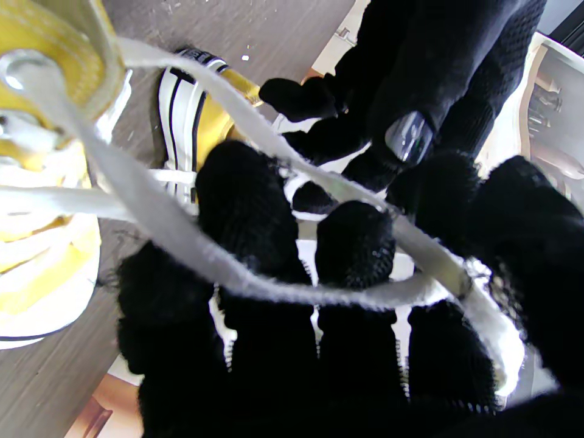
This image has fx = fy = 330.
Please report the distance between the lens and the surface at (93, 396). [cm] Maybe 41.3 centimeters.
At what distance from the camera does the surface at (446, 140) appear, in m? About 0.141 meters from the camera.
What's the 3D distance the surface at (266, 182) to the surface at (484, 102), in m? Roughly 0.109 meters in a straight line.
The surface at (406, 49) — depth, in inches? 4.4 inches from the camera.
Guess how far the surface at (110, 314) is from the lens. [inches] 14.2 inches, roughly.
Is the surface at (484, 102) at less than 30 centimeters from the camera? Yep
